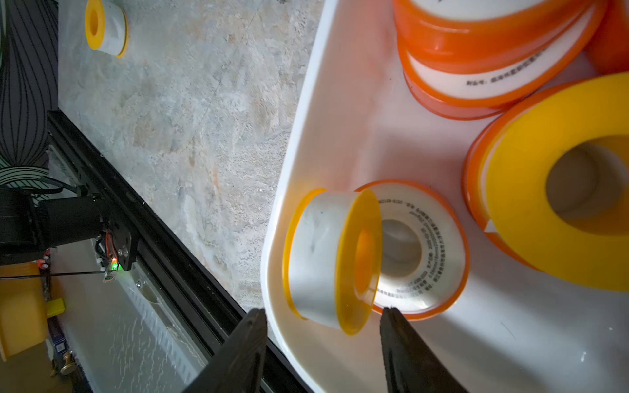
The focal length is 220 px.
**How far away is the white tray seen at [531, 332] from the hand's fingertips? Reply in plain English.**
11.0cm from the fingertips.

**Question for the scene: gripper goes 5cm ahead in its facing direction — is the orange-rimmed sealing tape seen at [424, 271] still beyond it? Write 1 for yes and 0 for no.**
0

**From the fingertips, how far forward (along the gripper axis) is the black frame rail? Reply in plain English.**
The black frame rail: 10.5cm.

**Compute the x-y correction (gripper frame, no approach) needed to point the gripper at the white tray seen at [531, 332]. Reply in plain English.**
Move 10.7cm to the right and 2.1cm down.

